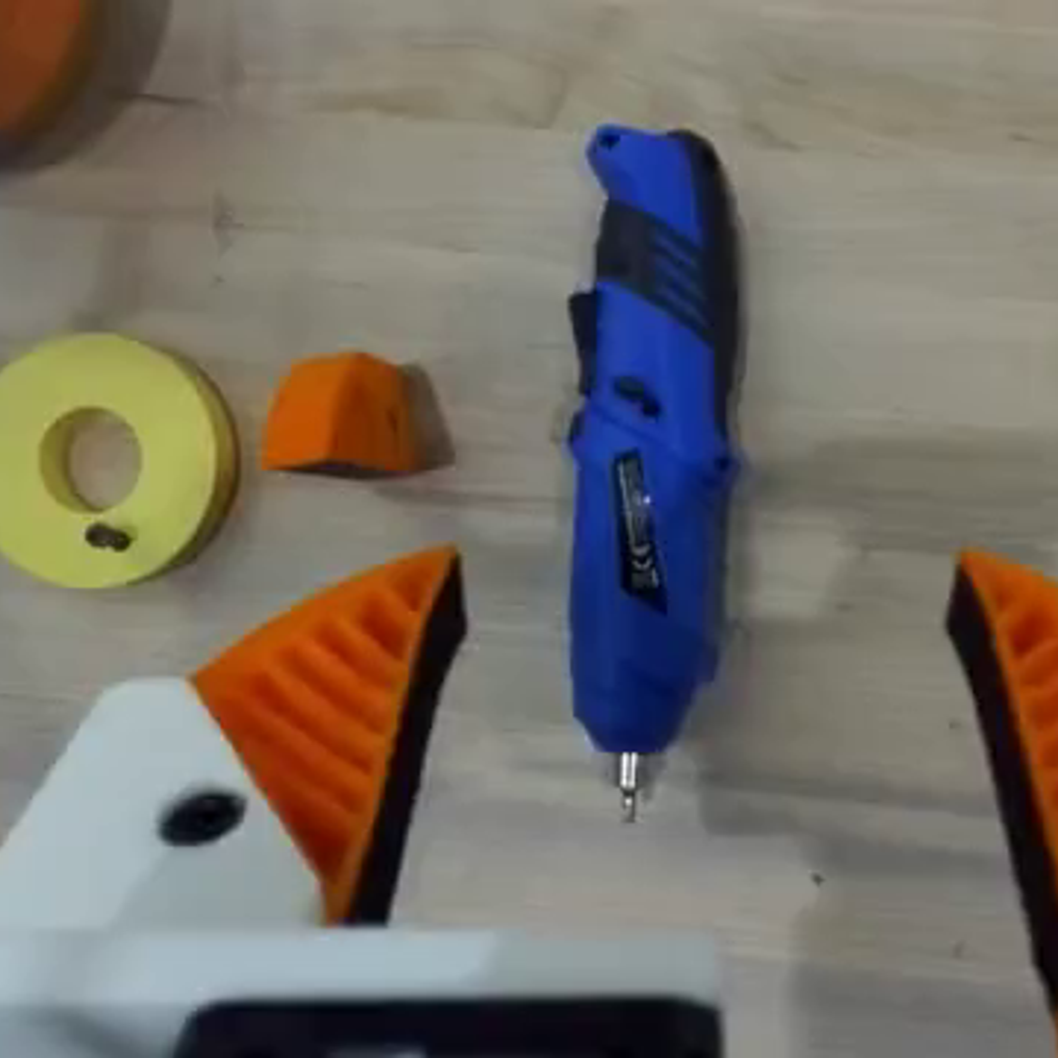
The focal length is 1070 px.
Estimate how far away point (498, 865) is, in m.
0.383
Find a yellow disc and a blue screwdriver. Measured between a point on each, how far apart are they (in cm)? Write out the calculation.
Yellow disc: pixel (74, 545), depth ≈ 37.4 cm
Blue screwdriver: pixel (656, 310), depth ≈ 34.4 cm
Difference across the image ≈ 21.7 cm
Depth difference = 37.4 − 34.4 = 3.0 cm
Distance = √(difference across the image² + depth difference²) = √(21.7² + 3.0²) = 21.9 cm
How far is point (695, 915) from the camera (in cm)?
38.0
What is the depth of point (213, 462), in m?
0.372
